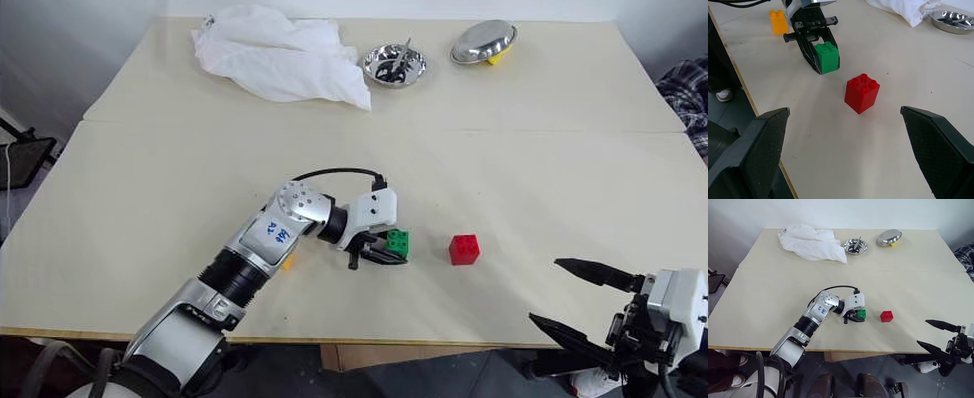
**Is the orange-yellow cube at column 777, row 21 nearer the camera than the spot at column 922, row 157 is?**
No

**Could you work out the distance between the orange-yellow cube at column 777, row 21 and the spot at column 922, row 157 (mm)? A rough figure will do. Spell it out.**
Three hundred sixty-five millimetres

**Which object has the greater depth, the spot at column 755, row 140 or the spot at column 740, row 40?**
The spot at column 740, row 40

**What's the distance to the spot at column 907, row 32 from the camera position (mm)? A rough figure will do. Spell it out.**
Four hundred thirty-three millimetres

